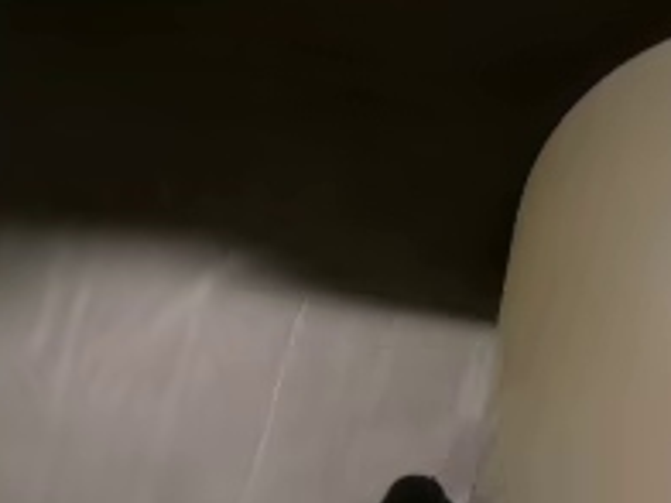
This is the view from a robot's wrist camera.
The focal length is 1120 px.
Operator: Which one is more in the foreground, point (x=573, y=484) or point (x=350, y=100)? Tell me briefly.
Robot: Point (x=573, y=484) sits closer.
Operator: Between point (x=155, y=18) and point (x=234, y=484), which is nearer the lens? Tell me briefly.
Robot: Should be point (x=155, y=18).
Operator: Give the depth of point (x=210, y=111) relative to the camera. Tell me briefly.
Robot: It's about 12.0 centimetres away.
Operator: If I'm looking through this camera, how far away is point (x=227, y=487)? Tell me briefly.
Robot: Looks like 14.1 centimetres.
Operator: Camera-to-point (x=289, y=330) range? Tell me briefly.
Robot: About 13.4 centimetres from the camera.
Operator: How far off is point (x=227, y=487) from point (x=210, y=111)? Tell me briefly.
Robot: That's roughly 4.8 centimetres.
